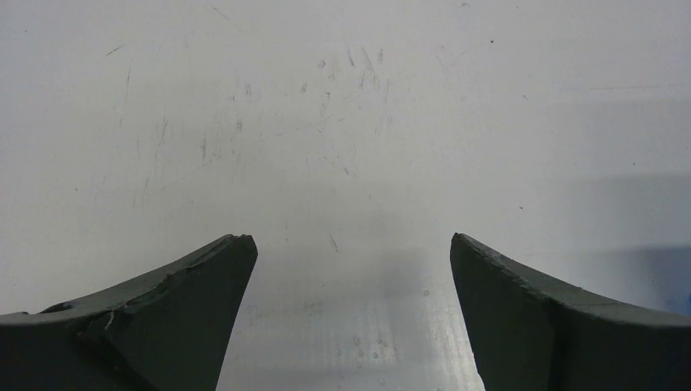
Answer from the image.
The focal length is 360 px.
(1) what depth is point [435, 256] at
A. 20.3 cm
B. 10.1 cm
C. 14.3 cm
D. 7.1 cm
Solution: A.
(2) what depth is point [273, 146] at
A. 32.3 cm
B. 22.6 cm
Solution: B.
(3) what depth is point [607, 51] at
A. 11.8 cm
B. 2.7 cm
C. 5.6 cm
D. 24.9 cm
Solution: D.
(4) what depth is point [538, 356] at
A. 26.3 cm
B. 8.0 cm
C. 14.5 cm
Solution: B.
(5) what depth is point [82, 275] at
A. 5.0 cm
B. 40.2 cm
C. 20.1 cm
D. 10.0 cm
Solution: C.
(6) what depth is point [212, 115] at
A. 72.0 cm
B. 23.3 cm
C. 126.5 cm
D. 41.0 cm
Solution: B.
